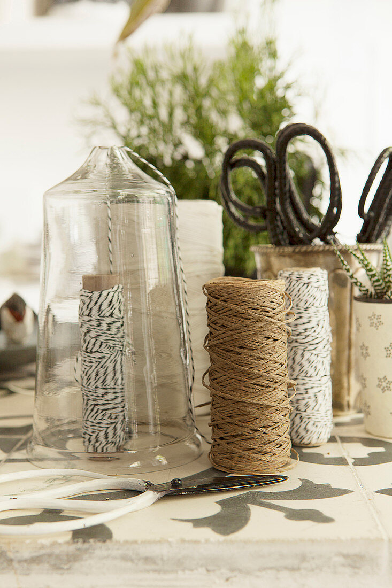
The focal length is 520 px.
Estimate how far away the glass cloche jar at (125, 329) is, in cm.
41.9
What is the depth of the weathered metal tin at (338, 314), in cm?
50.5
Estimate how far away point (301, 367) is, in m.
0.438
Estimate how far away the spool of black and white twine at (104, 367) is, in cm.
40.6
